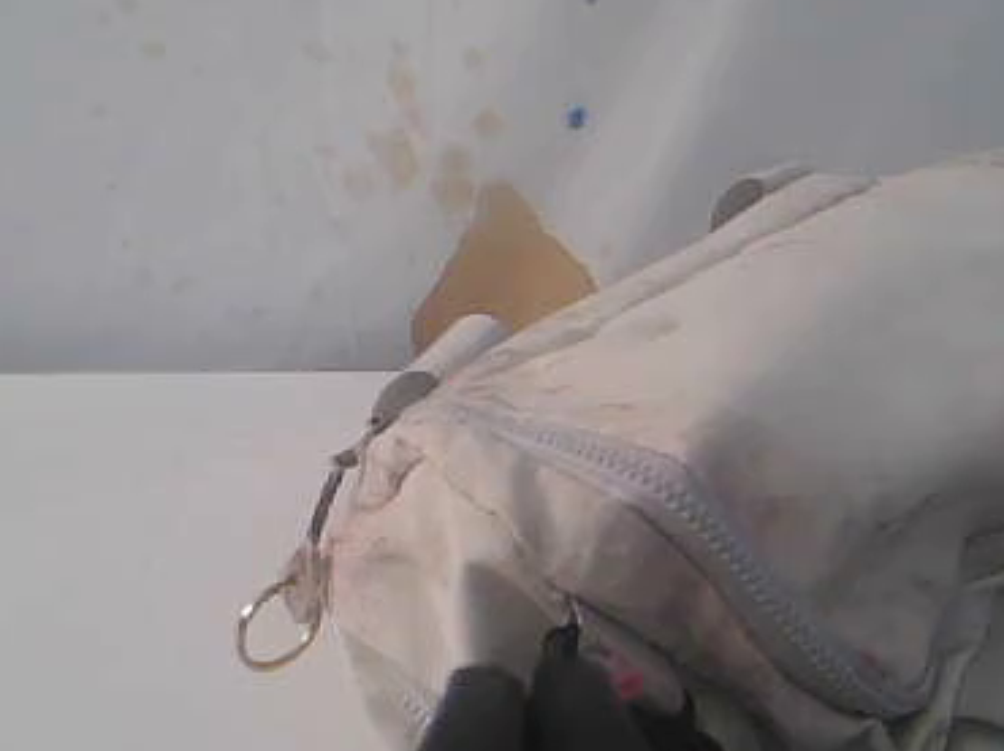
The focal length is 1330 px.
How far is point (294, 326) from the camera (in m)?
0.798
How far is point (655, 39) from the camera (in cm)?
72.5
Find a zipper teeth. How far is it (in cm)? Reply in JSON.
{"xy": [853, 692], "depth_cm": 33.8}
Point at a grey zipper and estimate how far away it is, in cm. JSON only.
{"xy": [636, 475], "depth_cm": 31.7}
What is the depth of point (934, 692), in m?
0.370
